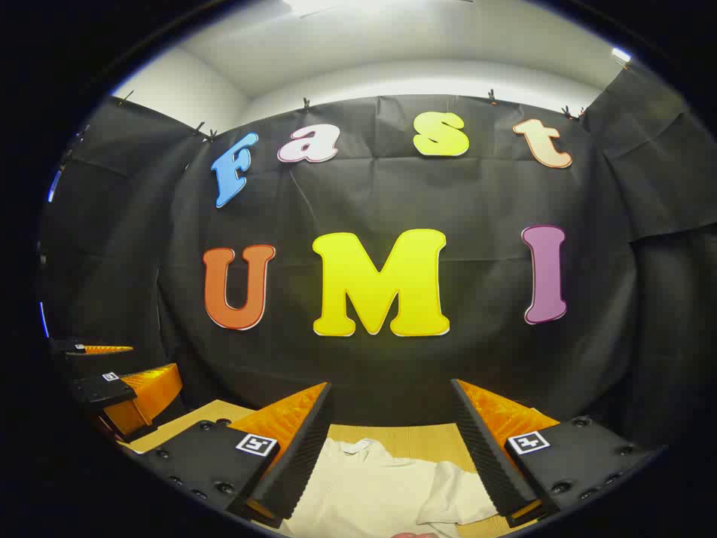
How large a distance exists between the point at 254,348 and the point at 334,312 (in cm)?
29.6

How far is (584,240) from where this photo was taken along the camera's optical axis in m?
0.493

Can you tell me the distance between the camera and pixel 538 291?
1.720ft

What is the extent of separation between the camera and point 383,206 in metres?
0.656

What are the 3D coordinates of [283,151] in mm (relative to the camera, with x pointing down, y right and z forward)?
(-475, -285, 748)

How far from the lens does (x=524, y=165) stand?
0.592 meters

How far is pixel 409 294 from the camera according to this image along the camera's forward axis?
0.591m

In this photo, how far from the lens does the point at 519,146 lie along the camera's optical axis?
606 millimetres

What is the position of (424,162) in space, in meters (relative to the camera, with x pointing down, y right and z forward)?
(-0.382, 0.195, 0.667)

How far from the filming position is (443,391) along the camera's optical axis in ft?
1.816

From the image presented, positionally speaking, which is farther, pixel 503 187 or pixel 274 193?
pixel 274 193

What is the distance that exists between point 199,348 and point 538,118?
5.439 ft

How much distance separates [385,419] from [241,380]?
478mm

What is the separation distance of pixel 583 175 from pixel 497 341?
732 millimetres

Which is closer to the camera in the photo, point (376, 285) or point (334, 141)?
point (376, 285)

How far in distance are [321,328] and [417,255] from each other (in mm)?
337

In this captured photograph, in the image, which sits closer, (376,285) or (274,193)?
(376,285)

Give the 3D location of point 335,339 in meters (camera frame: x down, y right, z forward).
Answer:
(0.210, -0.065, 0.613)

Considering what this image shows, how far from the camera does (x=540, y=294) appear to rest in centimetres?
52.2

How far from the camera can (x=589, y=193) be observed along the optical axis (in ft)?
1.605

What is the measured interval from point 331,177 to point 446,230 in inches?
15.52
